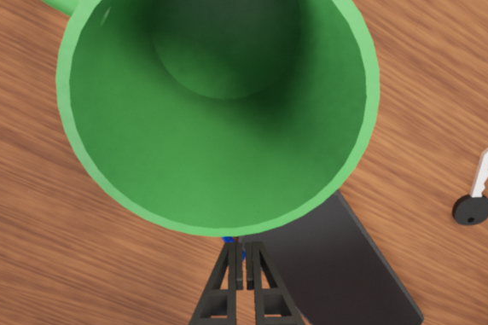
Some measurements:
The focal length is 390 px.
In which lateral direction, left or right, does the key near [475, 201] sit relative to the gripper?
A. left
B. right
B. right
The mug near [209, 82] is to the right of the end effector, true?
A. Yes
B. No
B. No
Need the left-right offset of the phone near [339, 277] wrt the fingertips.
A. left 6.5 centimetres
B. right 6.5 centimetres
B. right 6.5 centimetres
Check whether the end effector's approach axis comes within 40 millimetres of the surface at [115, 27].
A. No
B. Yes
A. No
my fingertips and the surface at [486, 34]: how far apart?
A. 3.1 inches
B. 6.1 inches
B. 6.1 inches
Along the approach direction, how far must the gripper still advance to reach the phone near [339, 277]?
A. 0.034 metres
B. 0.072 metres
B. 0.072 metres
